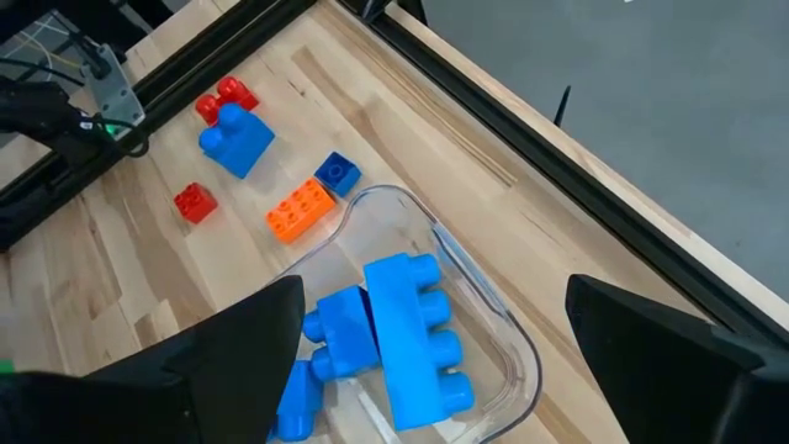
Query: Suppose the small blue block near (338, 173) got nudged directly away from the red block near (195, 202). Would it move to the left or right in the image?
Result: right
Query: To have a horizontal scan of the image reach the small blue block near (338, 173) before the red block near (195, 202), should it begin at the left or right edge?
Result: right
